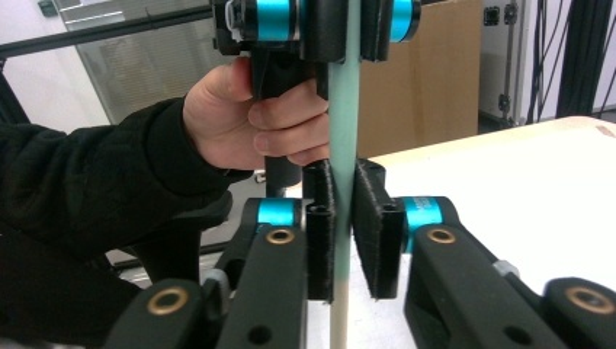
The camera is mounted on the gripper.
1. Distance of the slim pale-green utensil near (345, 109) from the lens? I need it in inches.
3in
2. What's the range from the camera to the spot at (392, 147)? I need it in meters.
1.92m
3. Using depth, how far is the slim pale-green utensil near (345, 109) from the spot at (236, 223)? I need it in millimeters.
1683mm
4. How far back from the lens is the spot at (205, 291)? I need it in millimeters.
60mm
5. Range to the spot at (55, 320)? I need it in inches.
11in
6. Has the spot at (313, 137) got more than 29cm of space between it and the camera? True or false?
False
